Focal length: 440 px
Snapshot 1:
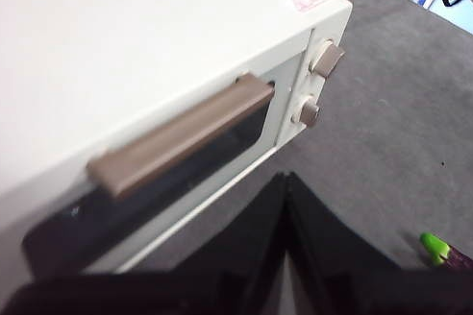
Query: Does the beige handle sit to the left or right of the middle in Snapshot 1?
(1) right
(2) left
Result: (2) left
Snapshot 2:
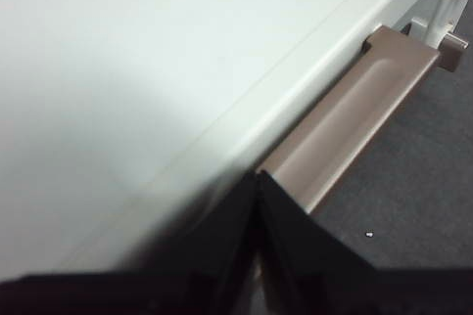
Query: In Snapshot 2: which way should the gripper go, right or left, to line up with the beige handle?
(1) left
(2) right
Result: (2) right
